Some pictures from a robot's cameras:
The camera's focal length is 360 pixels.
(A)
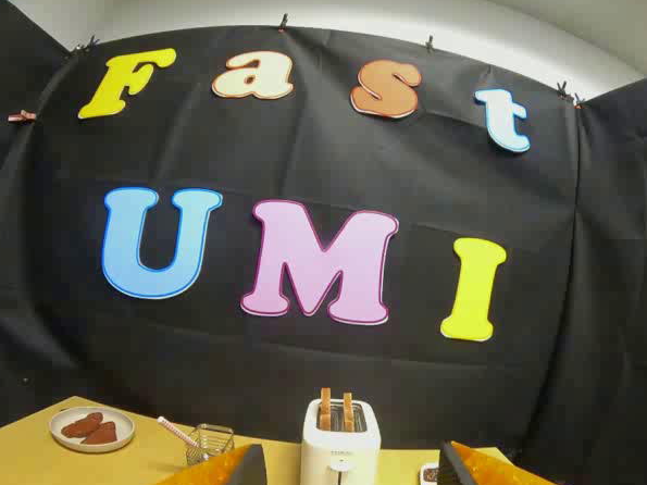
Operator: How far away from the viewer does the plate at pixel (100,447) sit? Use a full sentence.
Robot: In camera coordinates, the plate at pixel (100,447) has a depth of 489 millimeters.
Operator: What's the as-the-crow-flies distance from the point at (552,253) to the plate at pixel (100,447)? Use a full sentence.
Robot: The distance of the point at (552,253) from the plate at pixel (100,447) is about 1238 millimeters.
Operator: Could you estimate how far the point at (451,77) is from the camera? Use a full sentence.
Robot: From where the picture was taken, the point at (451,77) is about 956 millimeters away.
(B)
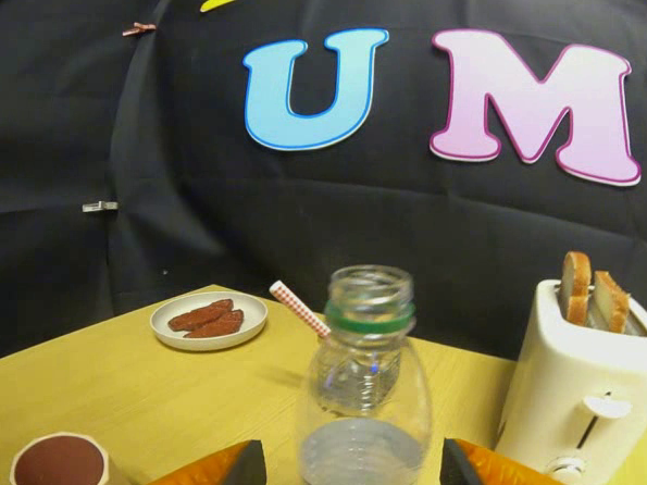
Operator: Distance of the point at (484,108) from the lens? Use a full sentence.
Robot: The point at (484,108) appears at a camera distance of 488 millimeters.
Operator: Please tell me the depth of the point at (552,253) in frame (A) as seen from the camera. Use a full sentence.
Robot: The scene depth at the point at (552,253) in frame (A) is 859 millimeters.
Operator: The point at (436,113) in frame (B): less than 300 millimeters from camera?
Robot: nope
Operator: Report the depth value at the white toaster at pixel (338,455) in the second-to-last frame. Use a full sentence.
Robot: Measured from the camera, the white toaster at pixel (338,455) in the second-to-last frame is 435 millimeters away.
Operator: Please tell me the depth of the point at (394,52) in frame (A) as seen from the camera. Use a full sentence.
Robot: The range from the camera to the point at (394,52) in frame (A) is 964 millimeters.
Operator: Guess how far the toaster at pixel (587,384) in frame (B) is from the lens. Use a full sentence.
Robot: From the look of it, the toaster at pixel (587,384) in frame (B) is 170 millimeters from the camera.
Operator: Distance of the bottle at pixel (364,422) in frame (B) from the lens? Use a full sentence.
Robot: In camera coordinates, the bottle at pixel (364,422) in frame (B) has a depth of 109 millimeters.
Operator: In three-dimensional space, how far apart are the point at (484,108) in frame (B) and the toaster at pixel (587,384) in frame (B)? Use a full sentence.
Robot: The direct distance between the point at (484,108) in frame (B) and the toaster at pixel (587,384) in frame (B) works out to 480 millimeters.
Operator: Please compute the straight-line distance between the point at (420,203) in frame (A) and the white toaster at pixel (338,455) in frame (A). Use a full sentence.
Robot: Between the point at (420,203) in frame (A) and the white toaster at pixel (338,455) in frame (A), the distance is 680 millimeters.
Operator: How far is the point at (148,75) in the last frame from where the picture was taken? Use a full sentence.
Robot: The camera is separated from the point at (148,75) in the last frame by 917 millimeters.
